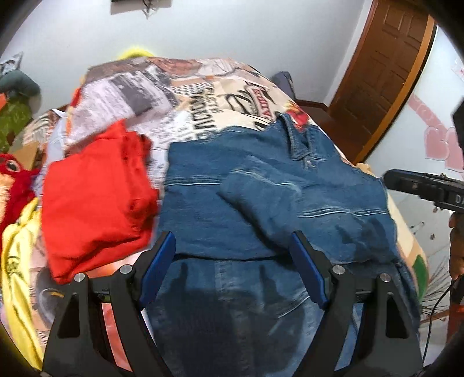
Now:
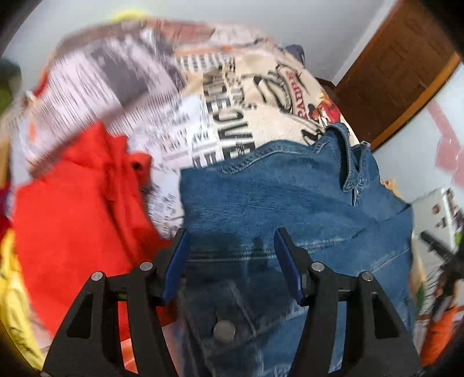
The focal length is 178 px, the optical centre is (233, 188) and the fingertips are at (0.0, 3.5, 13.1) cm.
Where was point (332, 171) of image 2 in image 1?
[279, 144]
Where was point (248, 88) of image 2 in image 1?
[221, 102]
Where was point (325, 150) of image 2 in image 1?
[270, 130]
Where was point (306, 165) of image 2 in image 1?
[253, 138]
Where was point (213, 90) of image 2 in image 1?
[197, 105]
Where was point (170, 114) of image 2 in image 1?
[167, 123]
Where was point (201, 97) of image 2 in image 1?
[188, 111]
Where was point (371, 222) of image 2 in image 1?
[328, 185]
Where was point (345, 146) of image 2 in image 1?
[286, 125]
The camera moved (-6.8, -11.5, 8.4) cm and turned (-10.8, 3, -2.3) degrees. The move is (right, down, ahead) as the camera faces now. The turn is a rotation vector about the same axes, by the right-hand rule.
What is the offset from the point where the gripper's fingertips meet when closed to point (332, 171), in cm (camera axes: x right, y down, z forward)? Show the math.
In image 1: (279, 144)
Lens distortion: large, but it has little effect on this depth
With the camera's turn undone = (279, 144) rotated by (10.8, -3, 2.3) degrees = (274, 109)
Shift in y = 109 - 171 = -62 px
Pixels from centre = 109 - 188 = -79 px
Depth = (focal length · move down - pixels from centre · move ahead) / shift = (178 · (-11.5) - (-79) · 8.4) / (-62) = (-2047 - (-663.6)) / (-62) = -1383.4 / (-62) = 22.3 cm
Right of the camera ≈ 14.0 cm
Down from the camera ≈ -2.4 cm
Offset = (right, down, depth) - fingertips = (14.0, -2.4, 22.3) - (0.0, 3.5, 13.1) = (14.0, -5.9, 9.2) cm
Would the fingertips close on that exact spot? no
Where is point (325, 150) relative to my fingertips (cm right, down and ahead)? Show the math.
In image 1: (270, 130)
Lens distortion: too large to triangulate
Depth ≈ 22.1 cm
Right of the camera ≈ 12.9 cm
Down from the camera ≈ -5.2 cm
Offset = (right, down, depth) - fingertips = (12.9, -5.2, 22.1) - (0.0, 3.5, 13.1) = (12.9, -8.7, 9.0) cm
Would the fingertips close on that exact spot? no
